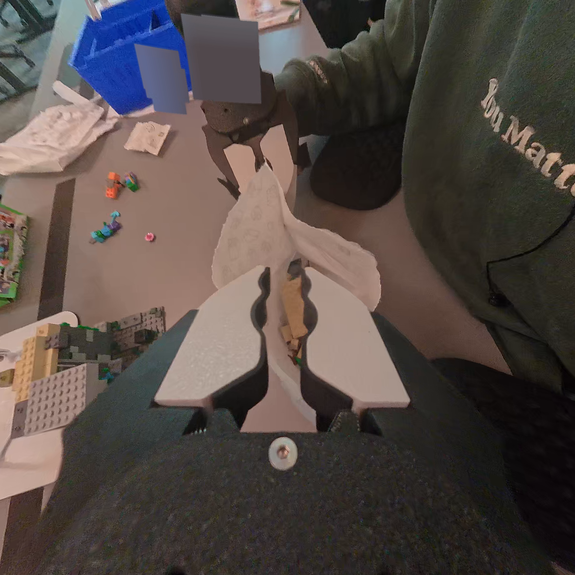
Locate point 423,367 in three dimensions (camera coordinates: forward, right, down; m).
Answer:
(0.073, 0.041, 0.024)

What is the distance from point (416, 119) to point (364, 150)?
0.10m

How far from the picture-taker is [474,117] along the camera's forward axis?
20.5 centimetres

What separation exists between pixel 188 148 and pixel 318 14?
59.5cm

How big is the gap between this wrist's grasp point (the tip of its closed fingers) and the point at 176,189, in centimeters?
38.1

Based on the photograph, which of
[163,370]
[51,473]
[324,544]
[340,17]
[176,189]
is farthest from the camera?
[340,17]

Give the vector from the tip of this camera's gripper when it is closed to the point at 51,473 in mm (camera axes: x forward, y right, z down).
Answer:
(155, -291, 240)

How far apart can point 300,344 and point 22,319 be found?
47.3 centimetres

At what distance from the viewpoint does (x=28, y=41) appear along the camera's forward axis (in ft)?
8.56

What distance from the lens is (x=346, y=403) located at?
2.52 inches

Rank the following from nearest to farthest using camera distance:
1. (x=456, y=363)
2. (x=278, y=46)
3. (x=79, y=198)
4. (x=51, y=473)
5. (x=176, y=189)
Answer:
1. (x=456, y=363)
2. (x=51, y=473)
3. (x=176, y=189)
4. (x=79, y=198)
5. (x=278, y=46)

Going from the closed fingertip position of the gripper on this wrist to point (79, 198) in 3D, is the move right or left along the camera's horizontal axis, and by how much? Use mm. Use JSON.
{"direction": "left", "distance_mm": 404}

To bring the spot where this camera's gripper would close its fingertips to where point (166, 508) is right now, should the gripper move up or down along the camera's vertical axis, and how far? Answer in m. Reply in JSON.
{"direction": "down", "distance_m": 0.047}

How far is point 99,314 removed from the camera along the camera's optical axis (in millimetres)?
371

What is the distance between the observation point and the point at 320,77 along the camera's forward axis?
0.950 ft

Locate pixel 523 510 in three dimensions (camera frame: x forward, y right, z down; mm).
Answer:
(197, 193, 182)

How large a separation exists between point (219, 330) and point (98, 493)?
0.05 m

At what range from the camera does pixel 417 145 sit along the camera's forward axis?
0.27m

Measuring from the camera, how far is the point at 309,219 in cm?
35.2

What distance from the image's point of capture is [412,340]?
0.897 feet

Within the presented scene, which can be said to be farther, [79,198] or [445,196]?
[79,198]

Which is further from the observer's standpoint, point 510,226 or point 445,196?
point 445,196

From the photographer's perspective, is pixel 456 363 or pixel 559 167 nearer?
pixel 559 167

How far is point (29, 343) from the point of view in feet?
0.84

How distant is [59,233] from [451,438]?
0.62 metres

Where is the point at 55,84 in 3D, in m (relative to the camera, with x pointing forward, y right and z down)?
(0.627, -0.604, -0.528)

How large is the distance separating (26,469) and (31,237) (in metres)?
0.40
